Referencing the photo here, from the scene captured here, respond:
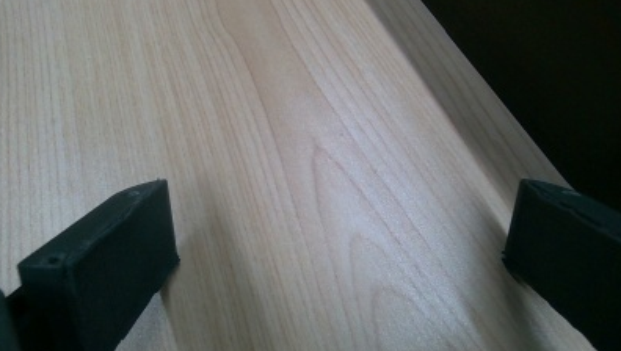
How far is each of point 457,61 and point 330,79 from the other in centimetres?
4.9

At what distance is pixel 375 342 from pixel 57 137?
121 mm

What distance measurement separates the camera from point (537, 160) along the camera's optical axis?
10.8 cm

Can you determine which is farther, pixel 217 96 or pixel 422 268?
pixel 217 96

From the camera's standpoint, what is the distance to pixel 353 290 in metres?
0.09

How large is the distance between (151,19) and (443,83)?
12.0cm

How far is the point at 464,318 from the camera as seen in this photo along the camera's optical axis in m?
0.09

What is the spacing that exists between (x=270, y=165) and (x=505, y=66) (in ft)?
0.28

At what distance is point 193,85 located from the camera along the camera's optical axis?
12.5 centimetres

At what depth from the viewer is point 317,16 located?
139 mm

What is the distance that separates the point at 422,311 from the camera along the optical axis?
0.09m

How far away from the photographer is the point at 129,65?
0.425 ft

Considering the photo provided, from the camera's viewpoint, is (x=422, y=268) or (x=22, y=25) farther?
(x=22, y=25)

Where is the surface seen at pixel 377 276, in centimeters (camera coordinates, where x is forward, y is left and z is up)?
(9.4, -1.8, -2.8)

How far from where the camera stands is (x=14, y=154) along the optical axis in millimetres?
114

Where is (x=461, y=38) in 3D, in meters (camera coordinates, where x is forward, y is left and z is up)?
(0.128, -0.057, 0.052)

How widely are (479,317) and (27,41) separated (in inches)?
7.43

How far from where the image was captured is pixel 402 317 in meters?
0.09

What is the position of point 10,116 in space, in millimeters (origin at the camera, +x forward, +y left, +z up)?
(120, 107, 21)

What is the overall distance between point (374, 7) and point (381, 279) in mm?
110

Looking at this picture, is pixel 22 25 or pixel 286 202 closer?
pixel 286 202
